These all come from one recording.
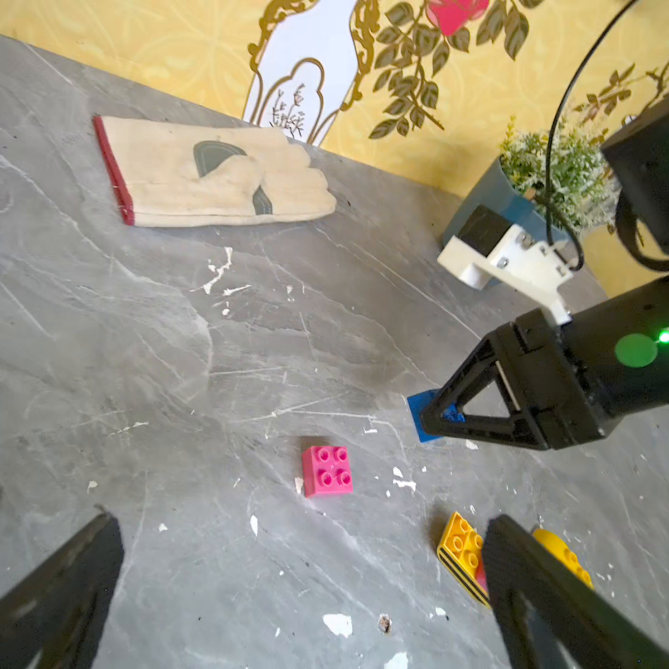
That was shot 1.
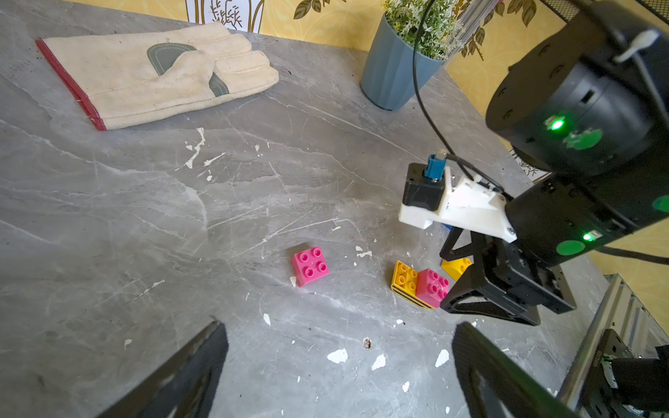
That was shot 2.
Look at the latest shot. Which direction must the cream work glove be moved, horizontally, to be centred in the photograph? right
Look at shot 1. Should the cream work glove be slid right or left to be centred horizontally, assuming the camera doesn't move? right
